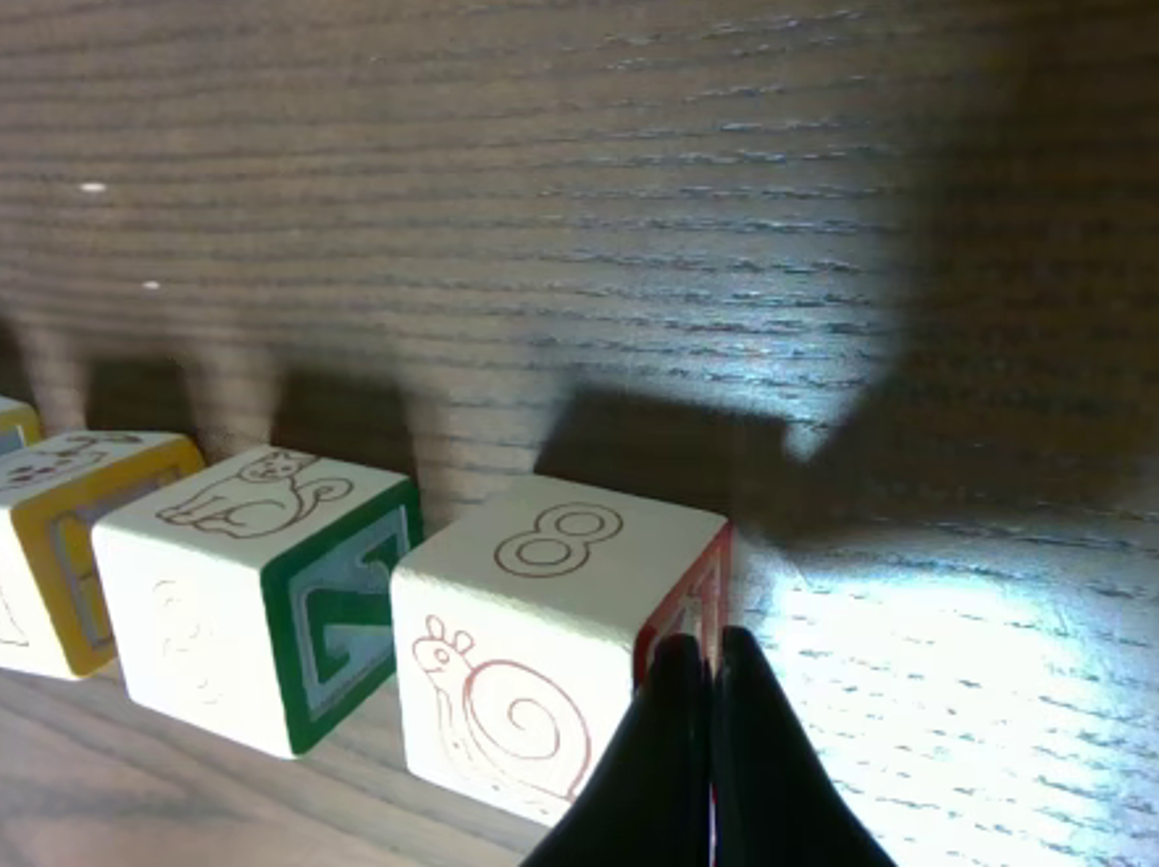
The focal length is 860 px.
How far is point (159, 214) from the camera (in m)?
0.132
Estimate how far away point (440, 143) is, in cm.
11.0
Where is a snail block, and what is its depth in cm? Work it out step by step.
Pixel: (582, 568)
Endpoints: (513, 810), (584, 487)
Apparent size = √((584 − 513)² + (810 − 487)²) = 331 px
Physical size ≈ 4.0 cm
Depth = focal length × physical size ÷ apparent size = 860 × 4.0 ÷ 331 = 10.4 cm
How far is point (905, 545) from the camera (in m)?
0.103
